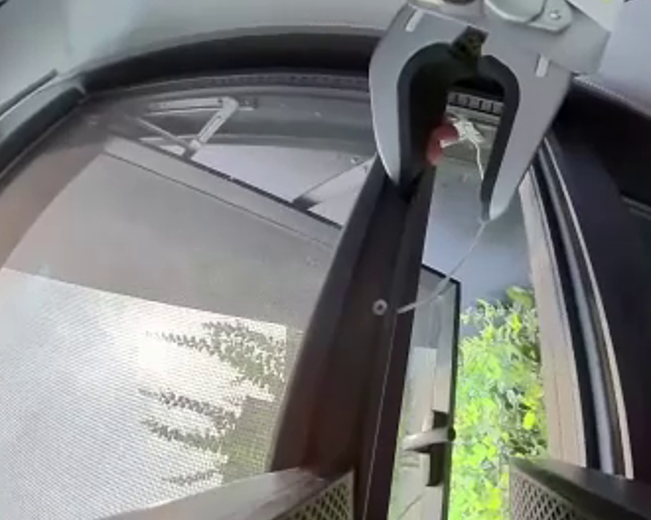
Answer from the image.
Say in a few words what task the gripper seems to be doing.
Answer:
Opening or closing a window screen
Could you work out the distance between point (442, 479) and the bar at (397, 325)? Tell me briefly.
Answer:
The distance is about 38.3 cm.
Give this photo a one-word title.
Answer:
Window
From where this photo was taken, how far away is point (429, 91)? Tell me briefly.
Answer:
Looks like 18.1 cm.
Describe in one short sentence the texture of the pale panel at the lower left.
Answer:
It has a fine, mesh-like texture.
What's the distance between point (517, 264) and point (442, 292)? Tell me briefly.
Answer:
Around 20.1 cm, point to point.
